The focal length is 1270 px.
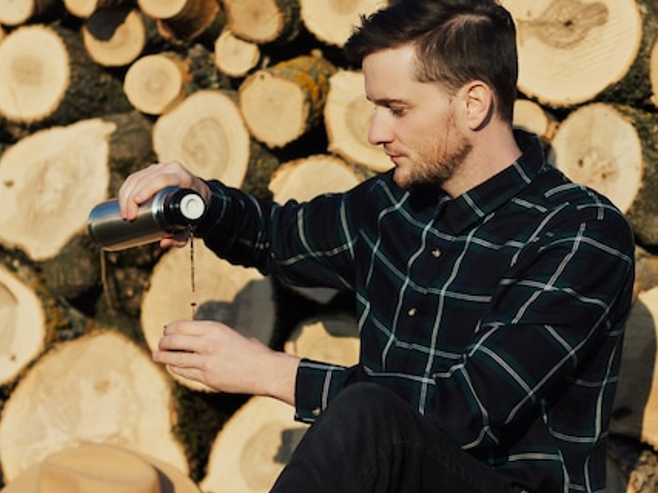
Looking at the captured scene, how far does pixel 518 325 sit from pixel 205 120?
83.6 inches

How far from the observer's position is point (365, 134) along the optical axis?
3.95m

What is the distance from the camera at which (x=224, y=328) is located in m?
2.45

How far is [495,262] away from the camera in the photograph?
2.49 metres

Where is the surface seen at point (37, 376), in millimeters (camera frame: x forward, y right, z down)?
(4333, -991, 443)

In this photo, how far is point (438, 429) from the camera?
2.15 metres

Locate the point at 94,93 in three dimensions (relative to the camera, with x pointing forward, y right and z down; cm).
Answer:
(459, -84, -55)

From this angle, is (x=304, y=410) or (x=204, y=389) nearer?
(x=304, y=410)

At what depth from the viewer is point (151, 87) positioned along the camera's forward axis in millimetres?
4385

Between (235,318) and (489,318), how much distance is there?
1730mm

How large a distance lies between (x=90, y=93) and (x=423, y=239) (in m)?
2.24

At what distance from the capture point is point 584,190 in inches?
98.9

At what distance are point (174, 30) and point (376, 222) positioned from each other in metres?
1.82

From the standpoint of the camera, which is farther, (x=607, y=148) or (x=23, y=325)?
(x=23, y=325)

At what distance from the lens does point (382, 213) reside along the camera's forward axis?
2.85 meters

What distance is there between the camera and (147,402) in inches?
164

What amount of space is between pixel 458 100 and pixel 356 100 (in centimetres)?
143

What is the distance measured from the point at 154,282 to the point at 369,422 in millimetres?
2208

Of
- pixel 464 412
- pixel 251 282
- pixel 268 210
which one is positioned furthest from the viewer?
pixel 251 282

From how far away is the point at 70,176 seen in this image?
14.4 feet

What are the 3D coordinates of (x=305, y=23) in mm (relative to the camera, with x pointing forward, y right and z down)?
(4097, -74, -717)

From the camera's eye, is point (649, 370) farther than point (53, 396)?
No

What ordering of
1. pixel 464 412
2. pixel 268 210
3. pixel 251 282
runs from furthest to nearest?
pixel 251 282, pixel 268 210, pixel 464 412
